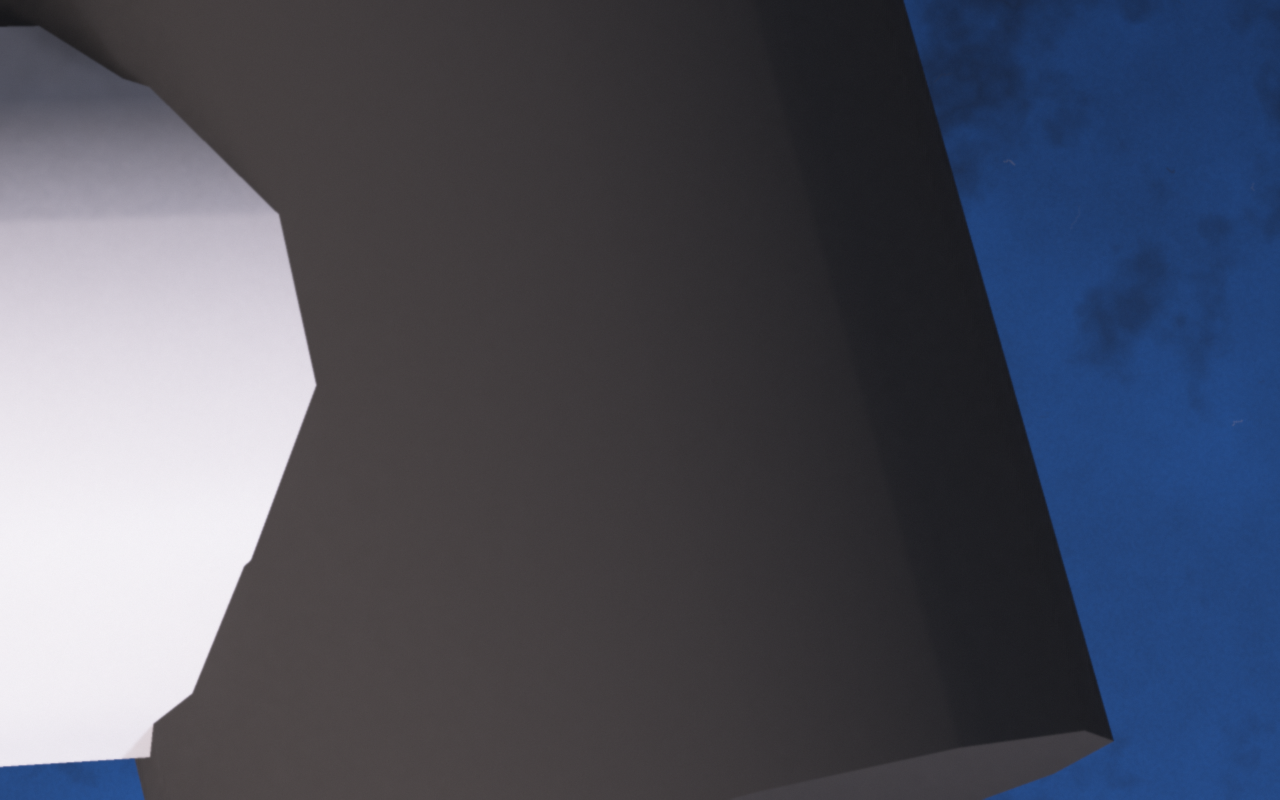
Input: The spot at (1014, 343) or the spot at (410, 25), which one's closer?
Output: the spot at (410, 25)
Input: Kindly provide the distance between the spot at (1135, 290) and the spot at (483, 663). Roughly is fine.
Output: 0.47m
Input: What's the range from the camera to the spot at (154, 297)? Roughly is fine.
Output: 0.46m
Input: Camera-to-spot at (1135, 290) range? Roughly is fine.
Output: 0.90m
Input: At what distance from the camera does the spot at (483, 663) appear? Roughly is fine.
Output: 0.45m
